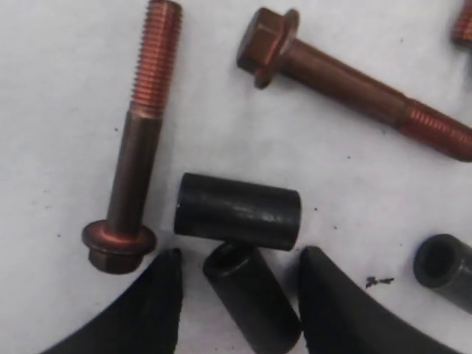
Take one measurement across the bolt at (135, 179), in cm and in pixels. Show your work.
Actual size ~ 7.0 cm
Edge pixels: (109, 273), (181, 22)
Size in the image = sqrt((181 - 109)**2 + (273 - 22)**2) = 261 px
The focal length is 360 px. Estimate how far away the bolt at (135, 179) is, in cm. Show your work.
Distance from the camera = focal length * actual size / size in the image = 360 * 7.0 / 261 = 9.7 cm
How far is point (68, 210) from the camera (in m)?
0.107
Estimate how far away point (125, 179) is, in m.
0.097
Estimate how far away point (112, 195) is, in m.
0.100
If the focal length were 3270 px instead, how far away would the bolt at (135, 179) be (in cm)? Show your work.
Distance from the camera = focal length * actual size / size in the image = 3270 * 7.0 / 261 = 87.7 cm
